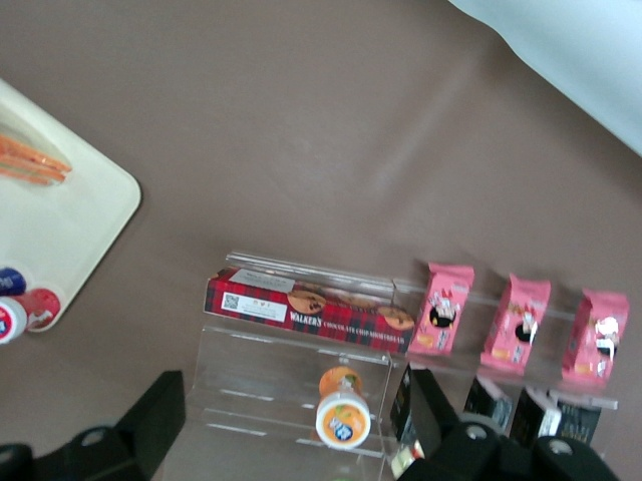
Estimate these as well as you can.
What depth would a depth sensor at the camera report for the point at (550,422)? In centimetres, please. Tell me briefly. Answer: Looks like 41.5 centimetres.
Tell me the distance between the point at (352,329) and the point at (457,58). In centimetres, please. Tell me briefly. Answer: Roughly 39.4 centimetres in a straight line.
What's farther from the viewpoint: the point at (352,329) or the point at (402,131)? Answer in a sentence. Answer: My answer is the point at (402,131).
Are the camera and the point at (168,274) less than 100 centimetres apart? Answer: Yes
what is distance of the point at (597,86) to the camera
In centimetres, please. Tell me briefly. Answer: 46.1 centimetres, roughly.
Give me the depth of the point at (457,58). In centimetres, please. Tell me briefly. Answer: 52.9 centimetres.
